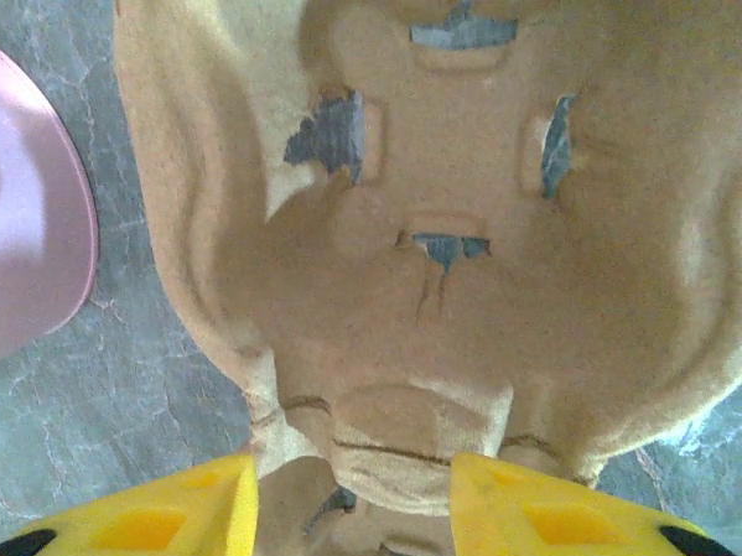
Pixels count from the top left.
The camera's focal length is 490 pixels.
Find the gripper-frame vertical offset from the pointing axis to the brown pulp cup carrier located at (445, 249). 30 mm up
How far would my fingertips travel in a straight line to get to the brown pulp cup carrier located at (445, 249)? 57 mm
